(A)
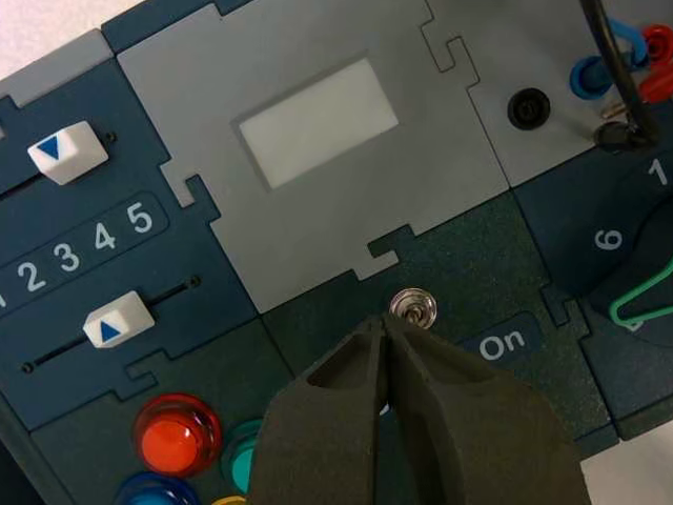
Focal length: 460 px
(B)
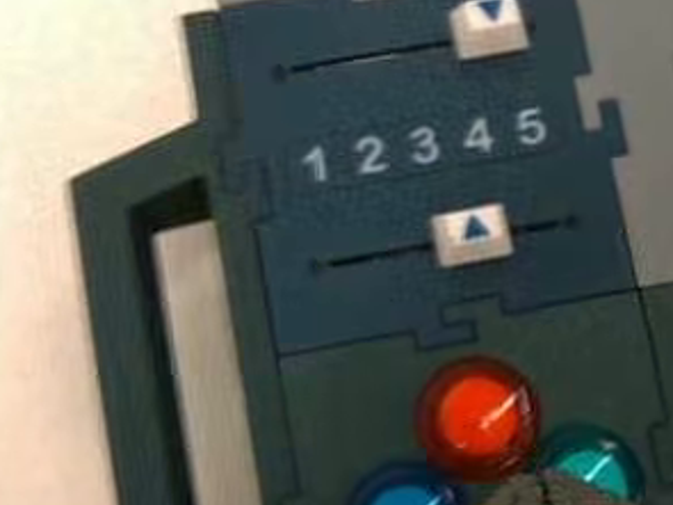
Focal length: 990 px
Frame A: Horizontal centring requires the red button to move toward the right.
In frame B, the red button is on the right.
